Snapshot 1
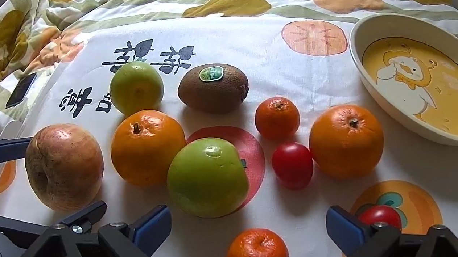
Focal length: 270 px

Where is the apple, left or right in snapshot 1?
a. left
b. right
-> a
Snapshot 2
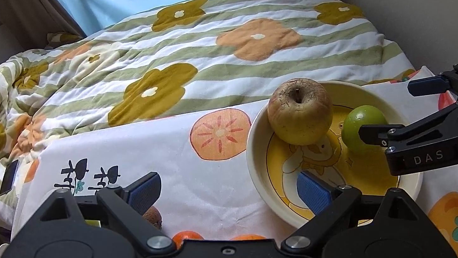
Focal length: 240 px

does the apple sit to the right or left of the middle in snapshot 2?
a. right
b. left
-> a
